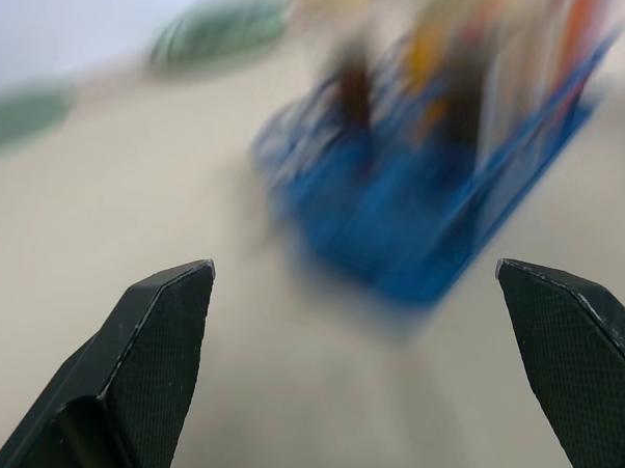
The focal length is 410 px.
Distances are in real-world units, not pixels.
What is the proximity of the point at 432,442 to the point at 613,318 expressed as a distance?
0.08m

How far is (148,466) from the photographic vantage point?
0.213 feet

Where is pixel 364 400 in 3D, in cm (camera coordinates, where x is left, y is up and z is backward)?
(-1.9, -6.0, -14.8)

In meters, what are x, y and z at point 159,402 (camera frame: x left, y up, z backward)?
(0.026, -0.029, -0.070)

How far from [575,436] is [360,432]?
0.265 feet

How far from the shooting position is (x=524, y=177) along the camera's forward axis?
22.4cm

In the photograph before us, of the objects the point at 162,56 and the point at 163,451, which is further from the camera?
the point at 162,56

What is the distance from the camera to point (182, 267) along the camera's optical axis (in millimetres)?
97

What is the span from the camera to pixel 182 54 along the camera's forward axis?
20.01 inches

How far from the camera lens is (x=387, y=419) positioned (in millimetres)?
141

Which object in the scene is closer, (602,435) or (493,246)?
(602,435)

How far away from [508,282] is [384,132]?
0.479 ft

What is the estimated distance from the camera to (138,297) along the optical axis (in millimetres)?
73

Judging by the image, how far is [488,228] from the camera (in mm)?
203

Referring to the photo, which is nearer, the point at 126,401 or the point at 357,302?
the point at 126,401

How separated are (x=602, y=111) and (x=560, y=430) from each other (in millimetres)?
259

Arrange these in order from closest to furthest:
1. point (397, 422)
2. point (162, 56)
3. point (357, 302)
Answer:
point (397, 422), point (357, 302), point (162, 56)

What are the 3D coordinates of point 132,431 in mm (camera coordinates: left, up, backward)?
(27, -30, -62)

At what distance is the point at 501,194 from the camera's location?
215mm

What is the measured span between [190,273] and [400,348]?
10.2cm

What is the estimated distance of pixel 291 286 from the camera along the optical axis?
195 millimetres

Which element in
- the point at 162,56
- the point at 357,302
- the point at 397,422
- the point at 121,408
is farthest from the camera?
the point at 162,56

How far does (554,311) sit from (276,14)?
563mm
